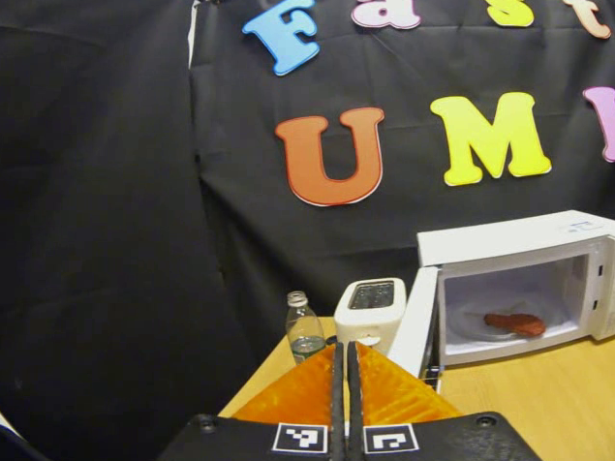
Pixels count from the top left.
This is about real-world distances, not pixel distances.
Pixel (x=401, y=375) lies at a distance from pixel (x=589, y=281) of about 48 centimeters.
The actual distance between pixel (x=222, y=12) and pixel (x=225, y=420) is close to 125 centimeters.
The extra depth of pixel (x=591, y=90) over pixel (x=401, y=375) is 45 centimeters.
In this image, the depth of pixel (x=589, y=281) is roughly 34 centimeters.
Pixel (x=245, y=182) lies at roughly 87 centimeters from the camera.
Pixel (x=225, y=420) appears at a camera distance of 7 centimeters.
